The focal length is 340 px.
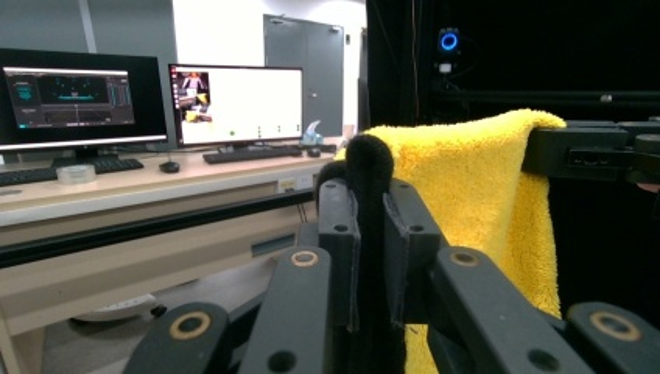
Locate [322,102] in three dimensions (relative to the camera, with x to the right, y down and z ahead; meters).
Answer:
(-0.124, -1.385, 5.500)

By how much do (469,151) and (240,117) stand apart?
61.22 inches

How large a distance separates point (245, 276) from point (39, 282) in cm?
101.1

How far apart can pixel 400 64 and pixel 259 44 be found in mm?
3888

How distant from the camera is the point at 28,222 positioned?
37.14 inches

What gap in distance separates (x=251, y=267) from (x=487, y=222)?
6.538 feet

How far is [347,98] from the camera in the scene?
5824mm

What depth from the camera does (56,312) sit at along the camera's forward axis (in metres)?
1.072

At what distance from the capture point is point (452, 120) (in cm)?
132.8

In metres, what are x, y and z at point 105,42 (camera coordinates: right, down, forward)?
(-0.984, -0.630, 1.461)

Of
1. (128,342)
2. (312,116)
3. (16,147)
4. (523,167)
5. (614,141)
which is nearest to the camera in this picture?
(614,141)

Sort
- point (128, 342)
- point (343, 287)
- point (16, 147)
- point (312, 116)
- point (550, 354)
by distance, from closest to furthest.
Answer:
point (550, 354)
point (343, 287)
point (16, 147)
point (128, 342)
point (312, 116)

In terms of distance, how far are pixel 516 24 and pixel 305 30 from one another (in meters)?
4.467

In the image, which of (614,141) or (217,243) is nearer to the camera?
(614,141)

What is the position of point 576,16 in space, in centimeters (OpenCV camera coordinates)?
(69.3, -48.1, 94.3)

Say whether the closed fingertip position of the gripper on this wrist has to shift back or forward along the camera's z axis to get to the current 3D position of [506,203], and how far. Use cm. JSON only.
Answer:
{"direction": "forward", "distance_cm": 6.0}

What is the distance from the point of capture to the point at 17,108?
1.194 m

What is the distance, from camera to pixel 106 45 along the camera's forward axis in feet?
4.820

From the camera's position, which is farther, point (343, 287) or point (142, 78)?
point (142, 78)

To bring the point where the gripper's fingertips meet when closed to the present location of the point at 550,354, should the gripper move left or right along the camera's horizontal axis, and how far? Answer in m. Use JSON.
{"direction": "right", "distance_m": 0.023}

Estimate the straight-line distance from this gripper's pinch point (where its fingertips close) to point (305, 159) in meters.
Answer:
1.432

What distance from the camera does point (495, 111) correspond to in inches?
46.73

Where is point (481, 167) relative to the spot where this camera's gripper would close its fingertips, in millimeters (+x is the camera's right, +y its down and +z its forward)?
(63, -17, 49)

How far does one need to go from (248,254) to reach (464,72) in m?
1.131

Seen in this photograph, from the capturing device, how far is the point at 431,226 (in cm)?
7.7

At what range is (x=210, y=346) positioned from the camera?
0.170 ft

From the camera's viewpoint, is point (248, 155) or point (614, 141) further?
point (248, 155)
